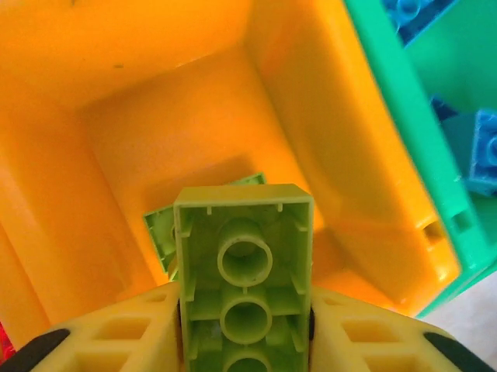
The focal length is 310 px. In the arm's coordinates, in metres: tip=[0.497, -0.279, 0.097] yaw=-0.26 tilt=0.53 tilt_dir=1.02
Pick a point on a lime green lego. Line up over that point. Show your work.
Lime green lego: pixel (245, 264)
Spot straight below the gripper: (245, 299)
Gap right in the image ≈ -0.003 m
Gap up in the image ≈ 0.014 m
Image right, in the arm's axes = (cos(yaw), sin(yaw)) = (cos(-0.26), sin(-0.26)) = (0.966, -0.257)
Image up, in the arm's axes = (-sin(yaw), cos(yaw)) = (0.257, 0.966)
Move = gap right × image right + gap up × image up = -0.003 × (0.966, -0.257) + 0.014 × (0.257, 0.966) = (0.001, 0.014) m
Target = tip + move = (0.497, -0.279) + (0.001, 0.014) = (0.498, -0.265) m
Distance to move = √(0.001² + 0.014²) = 0.014 m
Lined up to begin with (within 0.02 m)? 0.014 < 0.02, so yes
